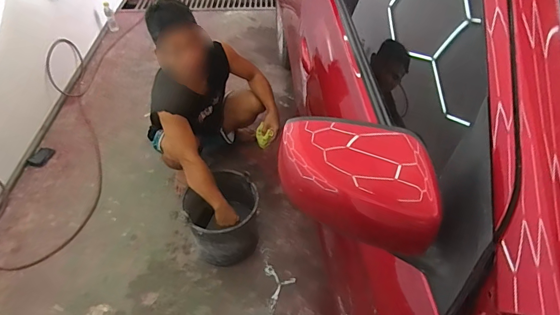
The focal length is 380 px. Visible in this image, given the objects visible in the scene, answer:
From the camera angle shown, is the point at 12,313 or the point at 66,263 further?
the point at 66,263

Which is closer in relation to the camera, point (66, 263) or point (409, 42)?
point (66, 263)

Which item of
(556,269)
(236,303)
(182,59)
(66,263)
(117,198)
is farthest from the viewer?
(117,198)

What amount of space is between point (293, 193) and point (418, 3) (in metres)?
1.569

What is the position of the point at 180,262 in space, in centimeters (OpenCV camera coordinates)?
(-42.6, 44.8, 162.3)

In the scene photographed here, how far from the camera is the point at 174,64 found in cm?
135.1

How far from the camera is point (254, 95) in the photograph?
1758 mm

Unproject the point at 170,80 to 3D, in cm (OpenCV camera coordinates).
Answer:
(-40.6, -28.8, 141.2)

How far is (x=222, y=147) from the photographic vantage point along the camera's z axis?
6.705 feet

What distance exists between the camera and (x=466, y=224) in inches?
19.20

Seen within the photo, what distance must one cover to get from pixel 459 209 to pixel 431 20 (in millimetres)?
1532

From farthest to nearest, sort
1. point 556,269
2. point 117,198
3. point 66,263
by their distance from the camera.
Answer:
point 117,198 > point 66,263 > point 556,269

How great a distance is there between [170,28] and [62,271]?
3.827ft

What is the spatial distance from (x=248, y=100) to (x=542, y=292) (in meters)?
1.464

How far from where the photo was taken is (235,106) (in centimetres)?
175.5

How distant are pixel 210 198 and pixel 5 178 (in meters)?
1.136

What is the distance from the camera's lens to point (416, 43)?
72.56 inches

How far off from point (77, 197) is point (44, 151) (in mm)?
414

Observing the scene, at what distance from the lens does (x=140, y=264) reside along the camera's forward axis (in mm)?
1615

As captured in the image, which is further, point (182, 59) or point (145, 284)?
point (145, 284)

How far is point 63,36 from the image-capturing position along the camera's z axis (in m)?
2.430

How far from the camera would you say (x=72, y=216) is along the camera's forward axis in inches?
70.92

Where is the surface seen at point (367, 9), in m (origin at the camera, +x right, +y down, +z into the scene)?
(0.455, -0.770, 1.972)
